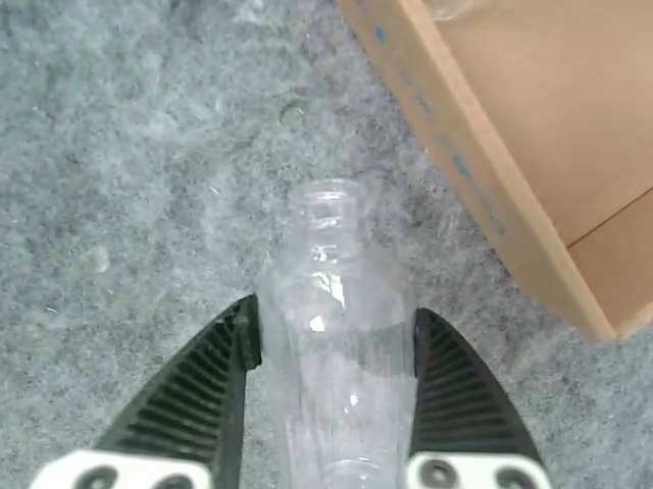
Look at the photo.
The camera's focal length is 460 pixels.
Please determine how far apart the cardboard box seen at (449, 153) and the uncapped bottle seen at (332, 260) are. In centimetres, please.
5.0
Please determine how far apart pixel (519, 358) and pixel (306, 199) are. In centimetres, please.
11.4
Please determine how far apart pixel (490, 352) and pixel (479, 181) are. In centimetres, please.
8.9
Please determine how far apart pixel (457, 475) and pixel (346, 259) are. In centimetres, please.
8.0
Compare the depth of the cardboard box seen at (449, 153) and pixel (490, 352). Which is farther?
pixel (490, 352)
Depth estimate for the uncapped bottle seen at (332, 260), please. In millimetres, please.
146
